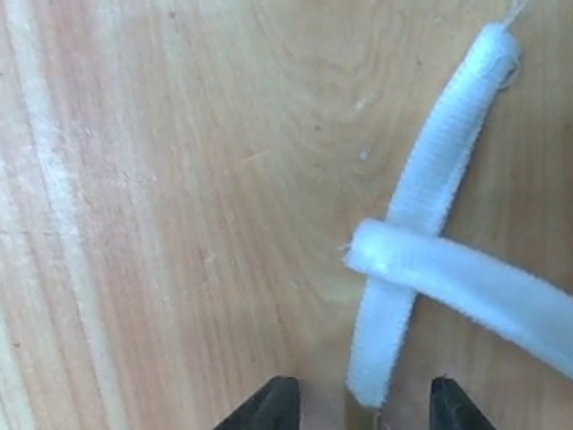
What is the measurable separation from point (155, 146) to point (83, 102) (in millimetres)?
14

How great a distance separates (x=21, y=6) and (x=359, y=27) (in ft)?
0.183

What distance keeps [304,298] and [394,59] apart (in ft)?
0.160

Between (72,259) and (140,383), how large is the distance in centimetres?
2.8

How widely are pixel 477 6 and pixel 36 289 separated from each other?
0.096 m

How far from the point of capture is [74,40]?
13.2 cm

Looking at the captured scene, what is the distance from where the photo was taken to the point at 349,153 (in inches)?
5.45

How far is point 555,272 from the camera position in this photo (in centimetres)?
14.6

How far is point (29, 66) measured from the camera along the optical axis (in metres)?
0.133

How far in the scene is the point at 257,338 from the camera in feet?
0.483

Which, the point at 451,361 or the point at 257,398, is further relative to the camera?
the point at 451,361

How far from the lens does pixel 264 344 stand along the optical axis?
148mm

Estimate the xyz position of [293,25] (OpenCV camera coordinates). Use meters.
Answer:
(0.002, -0.033, 0.133)

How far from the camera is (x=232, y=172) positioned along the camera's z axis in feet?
0.455

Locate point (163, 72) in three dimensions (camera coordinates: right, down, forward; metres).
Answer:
(-0.021, -0.024, 0.134)

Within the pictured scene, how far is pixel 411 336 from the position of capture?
14.8 centimetres

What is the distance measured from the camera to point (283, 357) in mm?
149

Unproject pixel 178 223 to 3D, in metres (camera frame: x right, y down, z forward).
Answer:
(-0.020, 0.002, 0.141)

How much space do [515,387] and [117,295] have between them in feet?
0.278
